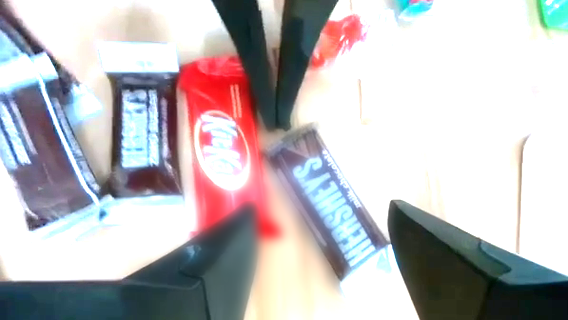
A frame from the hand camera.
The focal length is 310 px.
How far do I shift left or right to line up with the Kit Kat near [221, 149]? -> Approximately 4.6 cm left.
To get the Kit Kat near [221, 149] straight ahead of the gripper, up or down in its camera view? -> Shift up.
